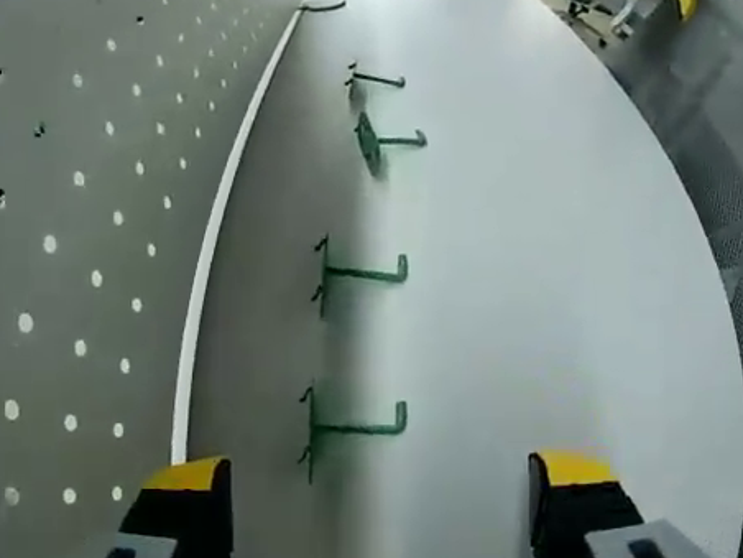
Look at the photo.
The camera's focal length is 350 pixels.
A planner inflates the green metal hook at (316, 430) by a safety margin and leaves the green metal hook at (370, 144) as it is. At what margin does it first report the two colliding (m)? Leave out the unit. 0.127
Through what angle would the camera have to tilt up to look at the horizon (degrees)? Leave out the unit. 64
